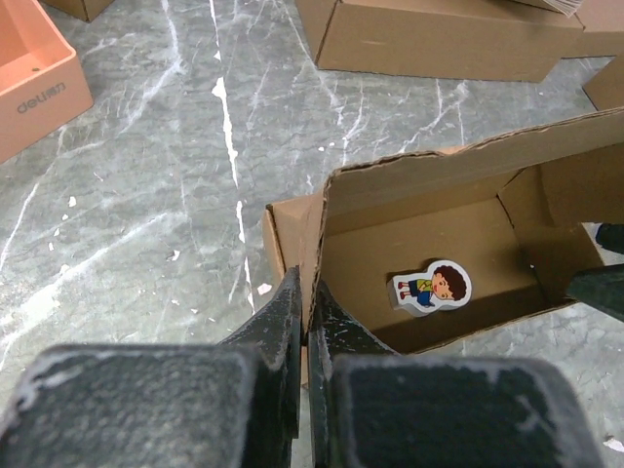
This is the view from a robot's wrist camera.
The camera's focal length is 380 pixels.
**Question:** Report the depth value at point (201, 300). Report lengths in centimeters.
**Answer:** 23 centimeters

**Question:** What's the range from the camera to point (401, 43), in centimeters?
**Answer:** 32 centimeters

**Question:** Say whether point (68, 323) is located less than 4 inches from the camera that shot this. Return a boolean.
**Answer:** False

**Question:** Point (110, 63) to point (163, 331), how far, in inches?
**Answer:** 8 inches

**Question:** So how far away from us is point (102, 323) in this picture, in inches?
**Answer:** 8 inches

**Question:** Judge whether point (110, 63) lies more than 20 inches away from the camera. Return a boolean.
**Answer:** False

